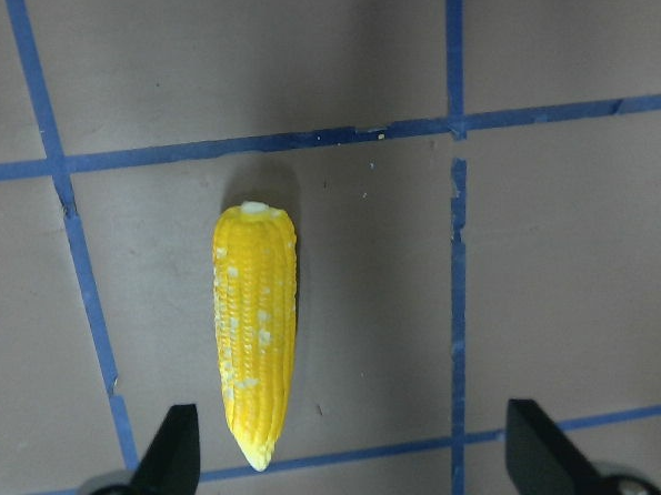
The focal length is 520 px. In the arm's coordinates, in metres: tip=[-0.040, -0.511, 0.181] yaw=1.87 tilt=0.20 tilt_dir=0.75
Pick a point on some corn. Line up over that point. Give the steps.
Corn: pixel (254, 234)
Where the gripper would land: (304, 241)
Gap right in the picture ≈ -0.030 m
Gap up in the picture ≈ 0.020 m
Picture right, in the arm's axes = (cos(yaw), sin(yaw)) = (cos(1.87), sin(1.87)) = (-0.295, 0.956)
Picture up, in the arm's axes = (-sin(yaw), cos(yaw)) = (-0.956, -0.295)
Move = gap right · picture right + gap up · picture up = -0.030 · (-0.295, 0.956) + 0.020 · (-0.956, -0.295) = (-0.010, -0.035) m
Goal = tip + move = (-0.040, -0.511) + (-0.010, -0.035) = (-0.050, -0.546) m
Distance to move = √((-0.010)² + (-0.035)²) = 0.036 m
Lined up before the move (within 0.02 m)? 0.036 ≥ 0.02, so no
